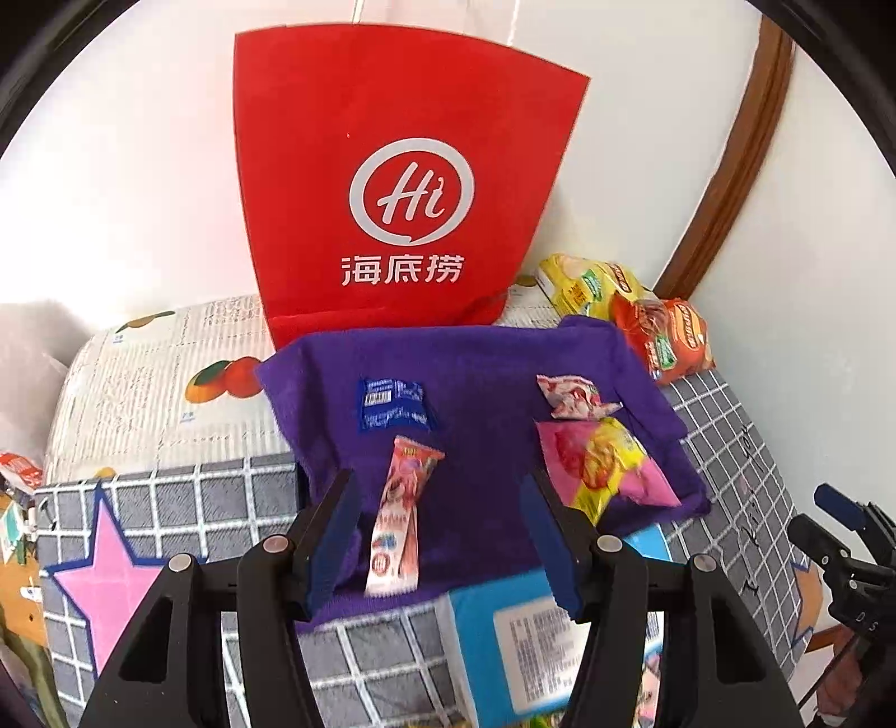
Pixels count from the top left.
Along the viewing direction, how far away is the small blue packet seen at (395, 405) (m)? No need to be exact. about 0.26 m
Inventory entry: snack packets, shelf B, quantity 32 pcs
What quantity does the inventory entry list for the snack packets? The entry lists 32 pcs.
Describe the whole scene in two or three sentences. Several small packets in blue, pink, red and yellow lie on a purple cloth, with a large red bag bearing a white "Hi" logo standing behind them. The cloth rests on grey checked fabric with star shapes, next to a blue box and more colourful packets. Two dark gripper jaws reach in from the bottom of the view.
Seen from the camera, which is farther off, the red-and-white wrapper seen at (572, 396) or the long pink stick packet seen at (398, 521)? the red-and-white wrapper
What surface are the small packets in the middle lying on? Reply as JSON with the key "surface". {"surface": "purple cloth"}
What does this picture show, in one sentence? A gripper is held over colourful snack-like packets on a purple cloth, in front of a big red bag.
